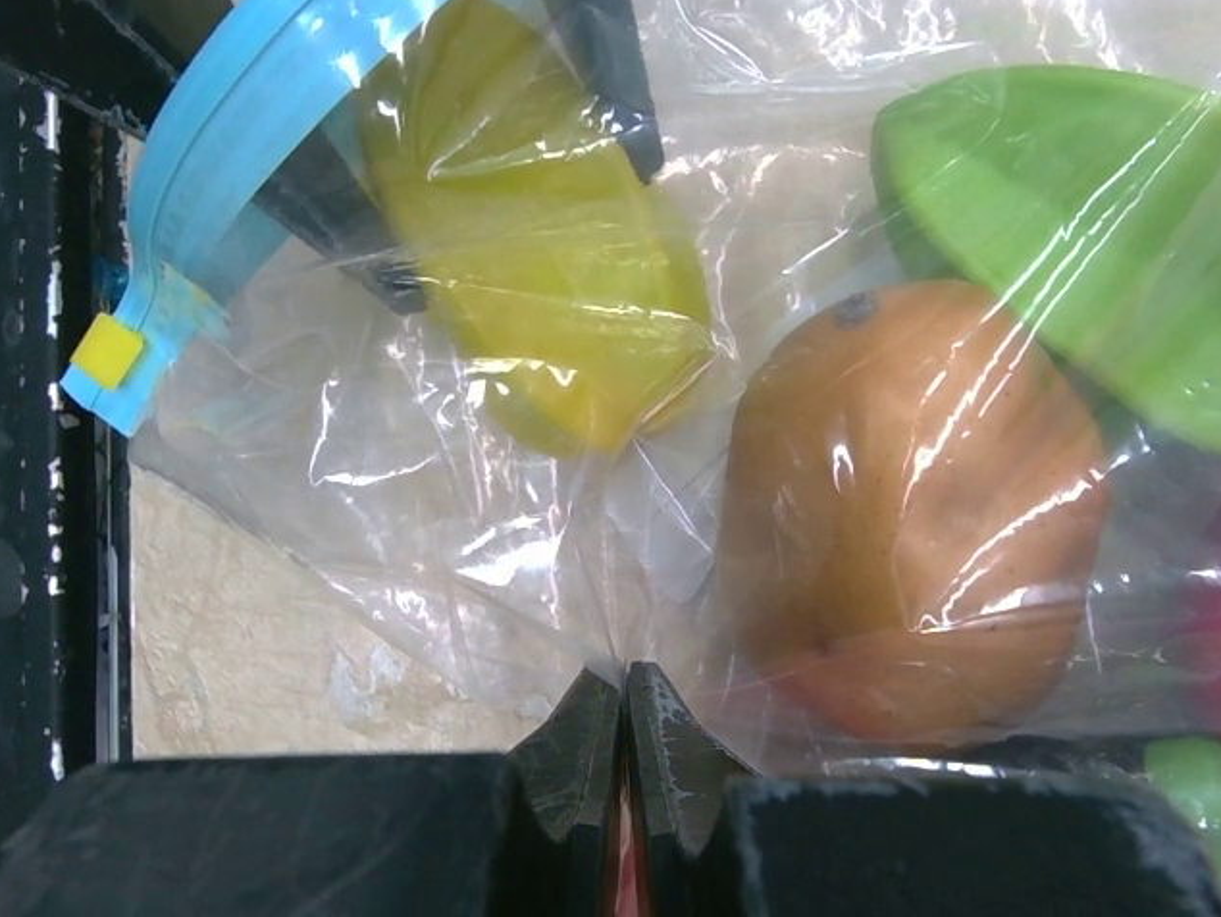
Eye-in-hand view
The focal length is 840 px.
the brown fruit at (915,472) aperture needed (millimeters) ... 59
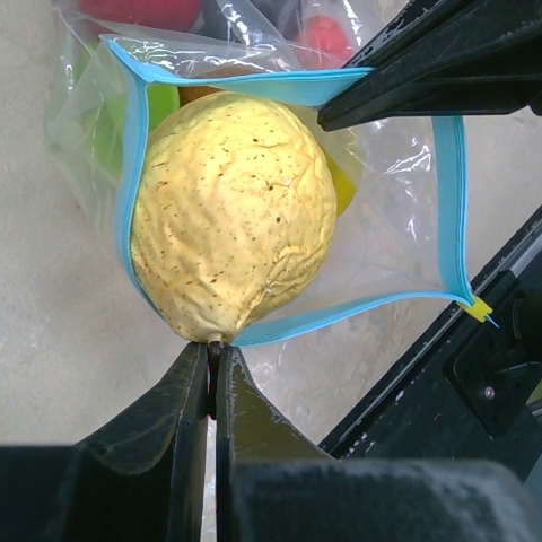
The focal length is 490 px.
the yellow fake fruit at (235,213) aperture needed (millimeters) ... 59
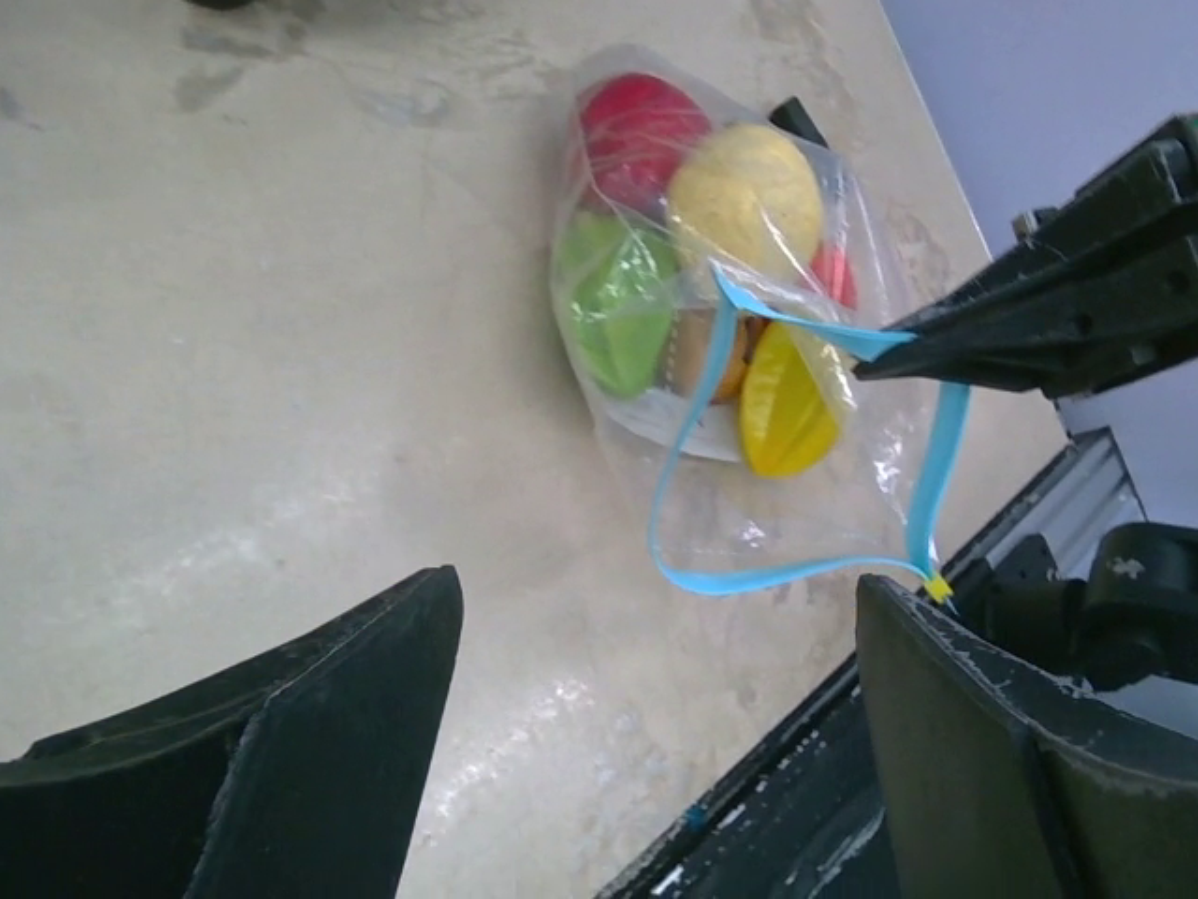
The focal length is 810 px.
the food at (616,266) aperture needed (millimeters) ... 49
